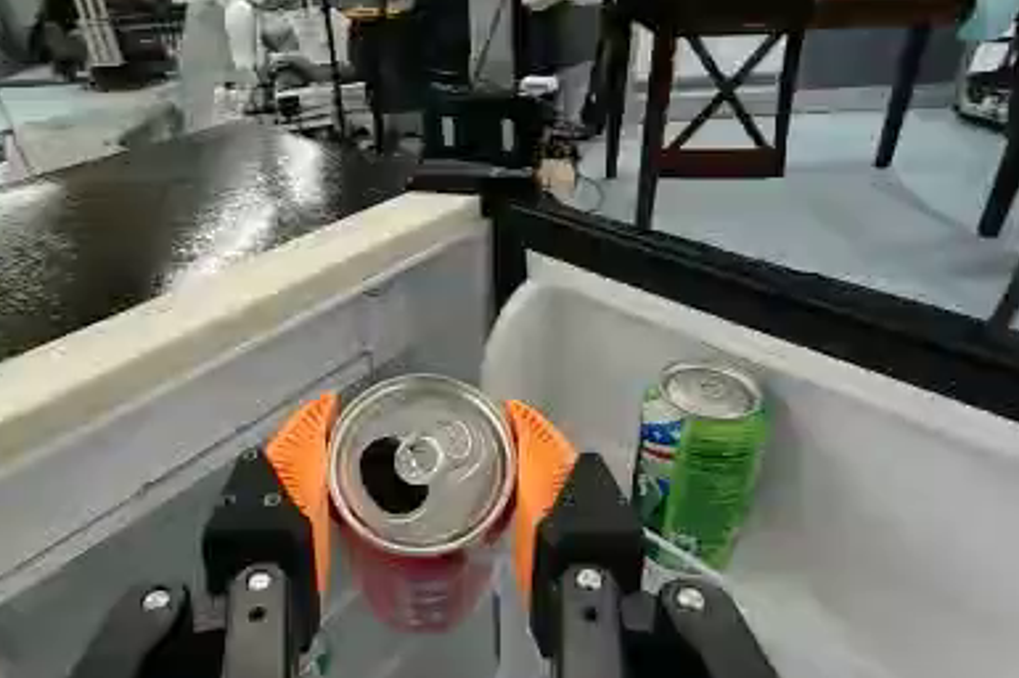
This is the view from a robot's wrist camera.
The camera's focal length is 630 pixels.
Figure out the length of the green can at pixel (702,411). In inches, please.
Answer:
4.1 inches
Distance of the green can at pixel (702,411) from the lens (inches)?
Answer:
12.7 inches
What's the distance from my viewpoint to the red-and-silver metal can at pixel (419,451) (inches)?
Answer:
7.3 inches
